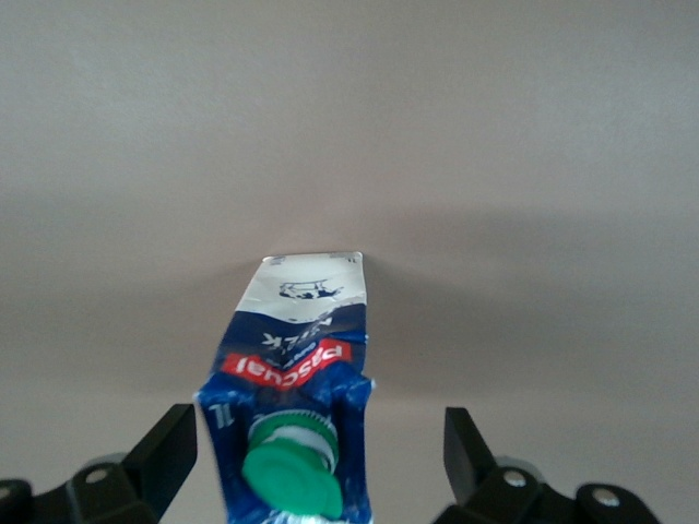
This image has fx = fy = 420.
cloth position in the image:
Cloth not visible.
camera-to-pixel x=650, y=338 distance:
341 mm.
